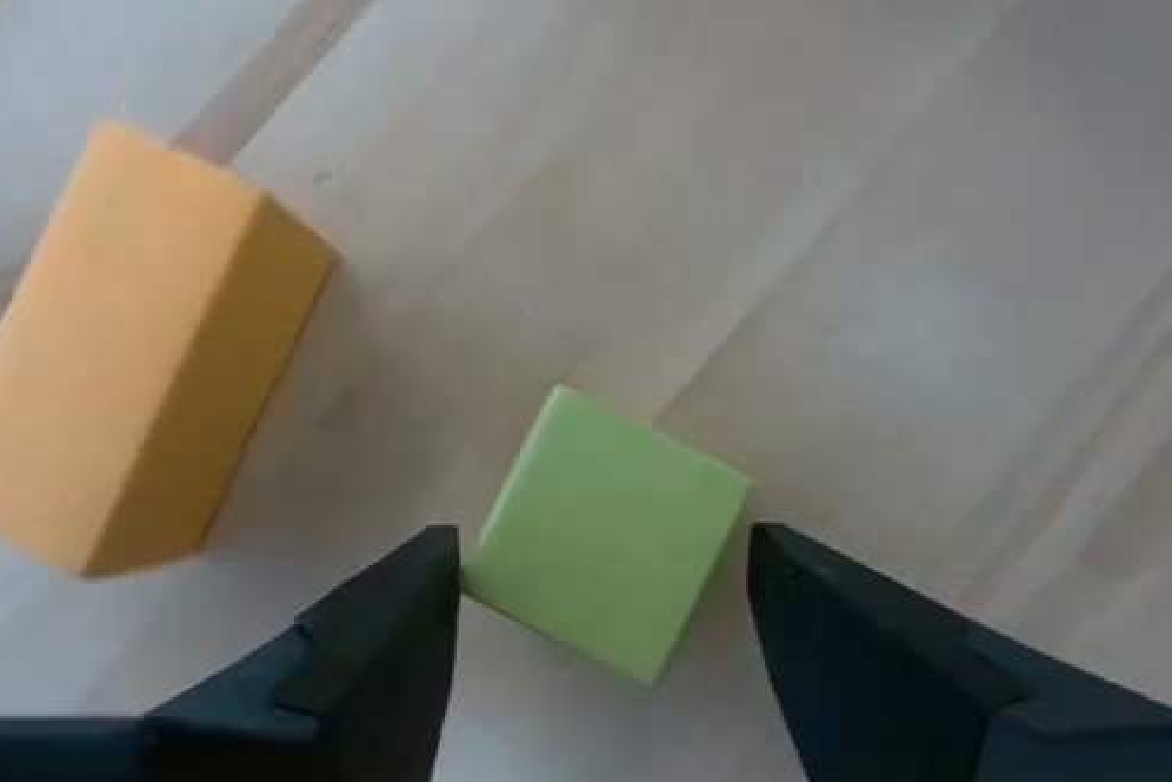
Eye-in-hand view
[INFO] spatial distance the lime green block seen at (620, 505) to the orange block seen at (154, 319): 7.0 centimetres.
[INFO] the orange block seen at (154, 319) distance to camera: 10.7 centimetres.
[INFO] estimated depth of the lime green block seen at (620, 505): 9.7 centimetres.
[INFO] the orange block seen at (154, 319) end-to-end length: 6.0 centimetres.
